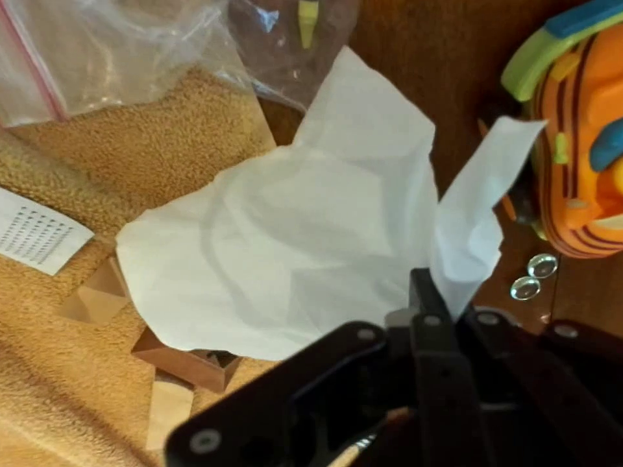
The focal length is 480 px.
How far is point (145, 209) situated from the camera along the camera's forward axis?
238mm

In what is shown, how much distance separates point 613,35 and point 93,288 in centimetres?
25.7

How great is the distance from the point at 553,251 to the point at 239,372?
8.51 inches

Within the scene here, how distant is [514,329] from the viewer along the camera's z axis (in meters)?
0.12

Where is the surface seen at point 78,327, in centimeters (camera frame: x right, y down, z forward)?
(-13.0, 5.3, 27.9)

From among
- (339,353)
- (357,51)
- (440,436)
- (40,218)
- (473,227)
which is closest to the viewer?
(440,436)

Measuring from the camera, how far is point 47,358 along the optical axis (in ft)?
0.96

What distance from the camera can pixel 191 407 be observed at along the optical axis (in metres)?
0.33

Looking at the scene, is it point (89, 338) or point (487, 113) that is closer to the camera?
point (487, 113)

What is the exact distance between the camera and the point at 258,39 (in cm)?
19.9

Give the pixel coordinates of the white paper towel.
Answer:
(295, 240)

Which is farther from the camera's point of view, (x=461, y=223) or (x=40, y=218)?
(x=40, y=218)

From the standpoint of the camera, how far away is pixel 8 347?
0.915ft

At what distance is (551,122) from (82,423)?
33.0 cm

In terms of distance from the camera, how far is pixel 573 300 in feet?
1.04

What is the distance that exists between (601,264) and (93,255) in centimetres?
30.4

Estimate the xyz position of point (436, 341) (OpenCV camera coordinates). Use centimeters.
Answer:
(3.1, 2.7, 11.4)

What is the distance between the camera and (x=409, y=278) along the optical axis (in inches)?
6.20
